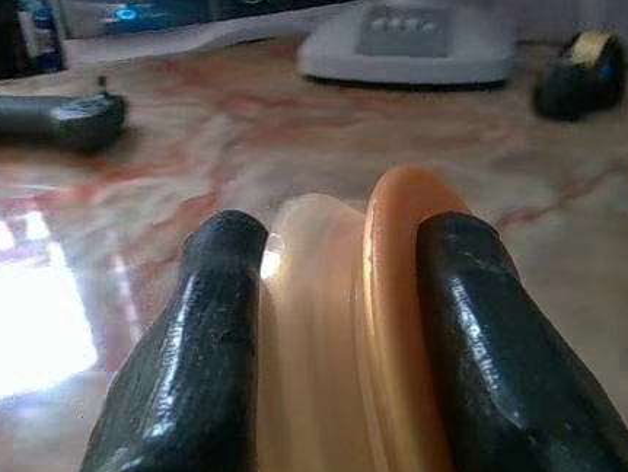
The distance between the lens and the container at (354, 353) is 79 mm.
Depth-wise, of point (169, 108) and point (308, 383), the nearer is point (308, 383).
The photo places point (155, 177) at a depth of 414 mm.
